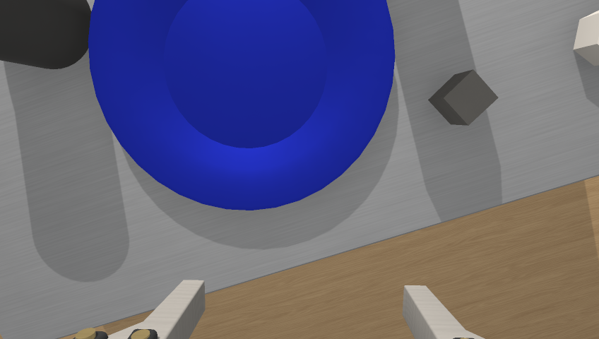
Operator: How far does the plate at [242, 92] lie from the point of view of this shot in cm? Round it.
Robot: 25 centimetres
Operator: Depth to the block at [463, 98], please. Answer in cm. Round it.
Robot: 22 centimetres
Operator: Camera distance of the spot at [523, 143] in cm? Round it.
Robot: 26 centimetres
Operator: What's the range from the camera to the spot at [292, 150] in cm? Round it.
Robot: 25 centimetres
